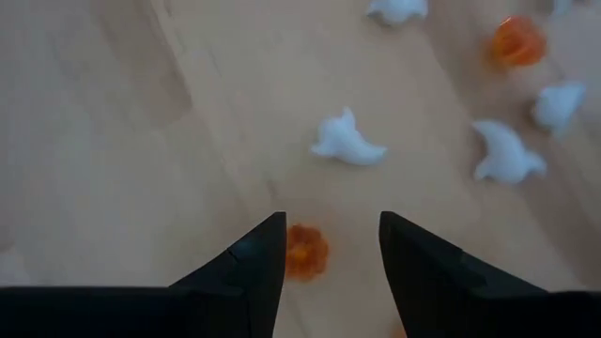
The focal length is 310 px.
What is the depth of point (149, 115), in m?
0.13
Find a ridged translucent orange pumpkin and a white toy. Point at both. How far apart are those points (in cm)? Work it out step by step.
Ridged translucent orange pumpkin: pixel (518, 40), depth ≈ 14.1 cm
White toy: pixel (343, 145), depth ≈ 13.7 cm
Difference in the image plane ≈ 9.7 cm
Depth difference = 14.1 - 13.7 = 0.4 cm
Straight-line distance = sqrt(difference in the image plane^2 + depth difference^2) = sqrt(9.7^2 + 0.4^2) = 9.7 cm
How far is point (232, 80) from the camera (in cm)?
13.8
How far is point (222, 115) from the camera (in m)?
0.14
